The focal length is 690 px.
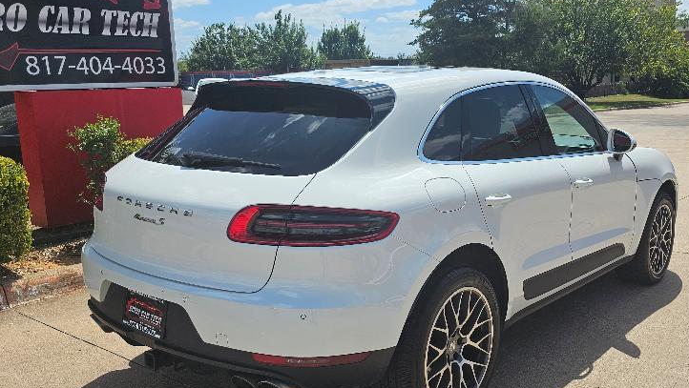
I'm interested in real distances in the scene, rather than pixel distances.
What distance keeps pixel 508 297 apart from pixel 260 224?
1495 millimetres

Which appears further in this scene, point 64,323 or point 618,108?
point 618,108

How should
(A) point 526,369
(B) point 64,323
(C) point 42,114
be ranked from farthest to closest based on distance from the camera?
(C) point 42,114
(B) point 64,323
(A) point 526,369

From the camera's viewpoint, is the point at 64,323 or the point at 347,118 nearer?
the point at 347,118

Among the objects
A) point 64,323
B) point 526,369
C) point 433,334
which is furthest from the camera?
point 64,323

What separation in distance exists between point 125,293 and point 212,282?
575 millimetres

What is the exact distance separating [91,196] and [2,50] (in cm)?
150

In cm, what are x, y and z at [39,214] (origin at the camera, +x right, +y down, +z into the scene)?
(-287, 20, 672)

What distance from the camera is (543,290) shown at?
12.6ft

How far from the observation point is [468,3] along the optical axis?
46856mm

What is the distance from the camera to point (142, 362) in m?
4.10

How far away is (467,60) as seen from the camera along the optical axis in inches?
1800

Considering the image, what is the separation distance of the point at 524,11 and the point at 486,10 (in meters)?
2.75

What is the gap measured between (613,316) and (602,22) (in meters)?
46.1

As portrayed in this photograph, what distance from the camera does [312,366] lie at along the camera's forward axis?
2731 mm

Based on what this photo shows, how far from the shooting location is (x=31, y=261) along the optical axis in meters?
5.80

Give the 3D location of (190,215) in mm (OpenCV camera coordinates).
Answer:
(-637, 92, 2905)

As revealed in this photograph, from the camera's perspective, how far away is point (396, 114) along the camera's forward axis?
10.5ft

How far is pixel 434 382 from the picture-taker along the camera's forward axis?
314 cm

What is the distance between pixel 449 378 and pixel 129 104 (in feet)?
17.2

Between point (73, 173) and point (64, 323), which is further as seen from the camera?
point (73, 173)

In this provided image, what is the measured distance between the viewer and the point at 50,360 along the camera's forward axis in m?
4.19

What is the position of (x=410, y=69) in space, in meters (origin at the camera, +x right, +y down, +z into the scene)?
(0.40, -0.75, 4.11)
